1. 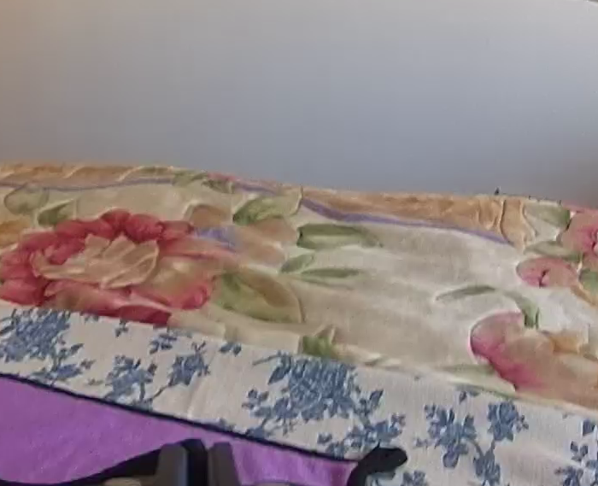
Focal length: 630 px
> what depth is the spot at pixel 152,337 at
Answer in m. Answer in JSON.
{"answer_m": 0.5}
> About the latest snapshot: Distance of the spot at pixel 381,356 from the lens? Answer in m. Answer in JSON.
{"answer_m": 0.5}
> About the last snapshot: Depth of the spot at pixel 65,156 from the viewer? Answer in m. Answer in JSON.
{"answer_m": 1.7}
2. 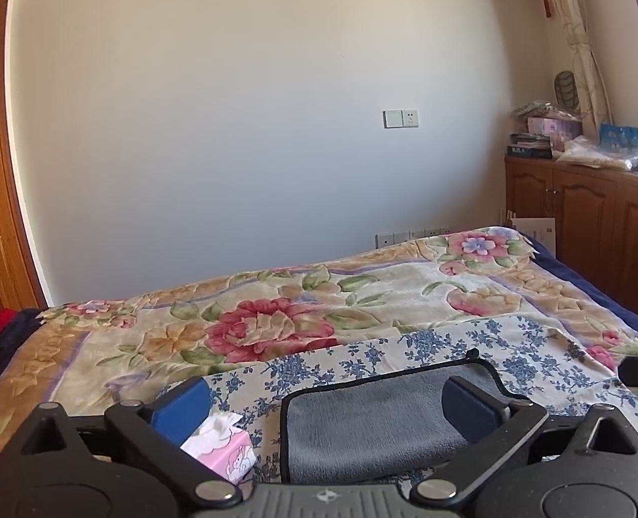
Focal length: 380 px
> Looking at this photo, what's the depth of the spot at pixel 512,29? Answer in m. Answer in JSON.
{"answer_m": 1.5}
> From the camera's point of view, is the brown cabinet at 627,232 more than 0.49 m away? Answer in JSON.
{"answer": true}
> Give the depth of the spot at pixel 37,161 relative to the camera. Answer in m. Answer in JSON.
{"answer_m": 1.4}
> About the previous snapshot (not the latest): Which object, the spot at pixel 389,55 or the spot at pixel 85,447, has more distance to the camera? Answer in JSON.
{"answer": "spot at pixel 389,55"}
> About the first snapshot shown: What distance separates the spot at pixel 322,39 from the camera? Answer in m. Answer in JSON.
{"answer_m": 1.5}
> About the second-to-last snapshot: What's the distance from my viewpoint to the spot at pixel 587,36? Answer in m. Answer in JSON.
{"answer_m": 1.3}
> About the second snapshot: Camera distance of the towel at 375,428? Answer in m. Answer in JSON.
{"answer_m": 0.4}
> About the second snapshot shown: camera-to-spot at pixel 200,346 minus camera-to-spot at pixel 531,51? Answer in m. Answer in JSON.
{"answer_m": -0.9}
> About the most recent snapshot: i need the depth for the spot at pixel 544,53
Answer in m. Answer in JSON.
{"answer_m": 1.6}
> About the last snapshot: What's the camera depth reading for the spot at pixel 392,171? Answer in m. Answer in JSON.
{"answer_m": 1.7}
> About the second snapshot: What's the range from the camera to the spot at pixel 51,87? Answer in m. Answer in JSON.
{"answer_m": 1.3}
